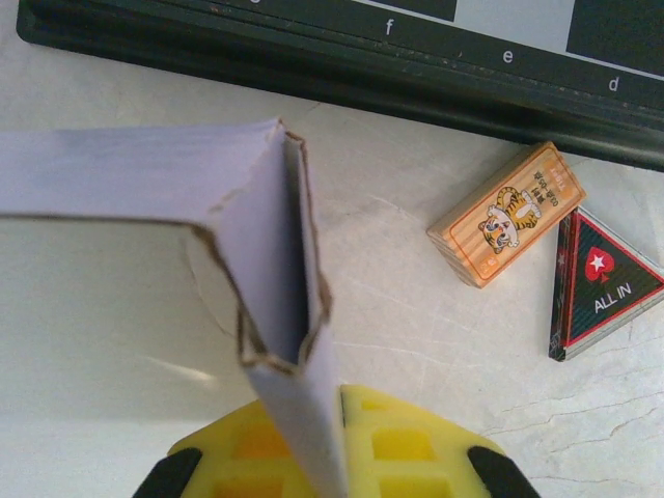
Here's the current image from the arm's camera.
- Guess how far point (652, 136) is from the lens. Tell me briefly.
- The picture puts point (652, 136) at a depth of 15 centimeters.
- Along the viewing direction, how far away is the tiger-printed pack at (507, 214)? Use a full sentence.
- In this image, the depth of the tiger-printed pack at (507, 214) is roughly 16 centimeters.
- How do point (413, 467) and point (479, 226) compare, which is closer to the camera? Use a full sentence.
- Of point (413, 467) and point (479, 226), the shallower in depth is point (413, 467).
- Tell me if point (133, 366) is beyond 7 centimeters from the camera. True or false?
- True.
